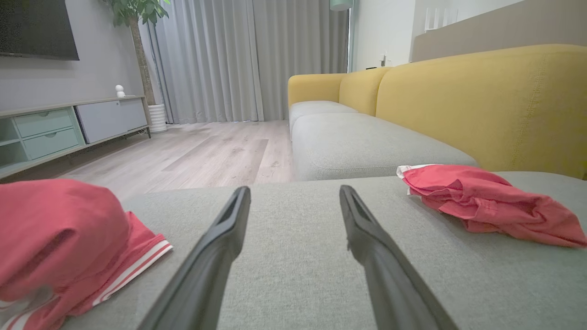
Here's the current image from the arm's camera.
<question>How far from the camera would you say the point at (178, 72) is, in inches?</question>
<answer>135.1</answer>
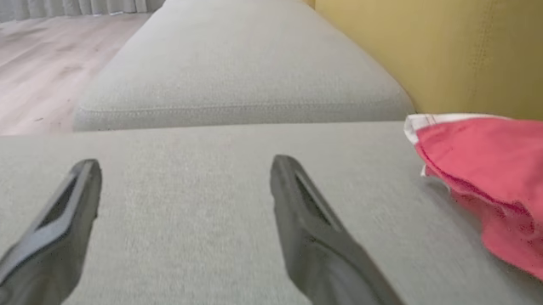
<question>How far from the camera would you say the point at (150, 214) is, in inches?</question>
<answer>12.0</answer>
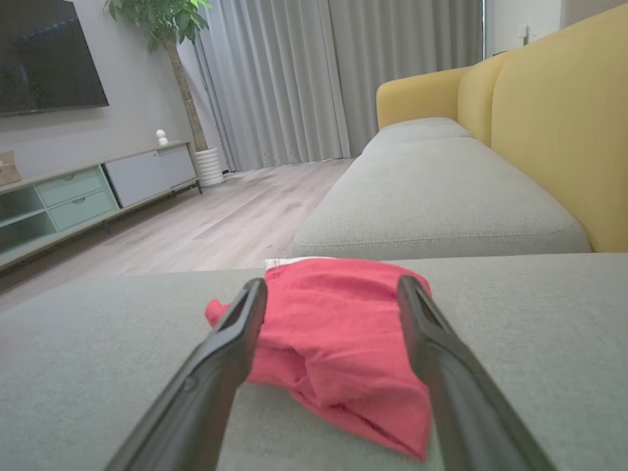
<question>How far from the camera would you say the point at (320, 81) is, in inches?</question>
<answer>139.3</answer>
